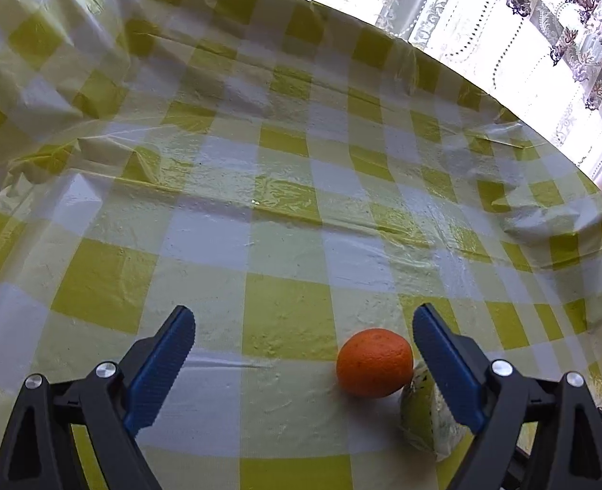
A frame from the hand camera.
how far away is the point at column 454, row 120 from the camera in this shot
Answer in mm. That's 440 mm.
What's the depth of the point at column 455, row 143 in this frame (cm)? I'd estimate 42.2 cm.
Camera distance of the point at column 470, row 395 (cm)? 6.5 cm.
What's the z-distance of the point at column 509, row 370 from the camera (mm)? That's 65 mm.
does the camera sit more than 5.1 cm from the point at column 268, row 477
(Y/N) Y.
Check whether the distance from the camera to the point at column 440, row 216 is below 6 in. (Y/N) N.
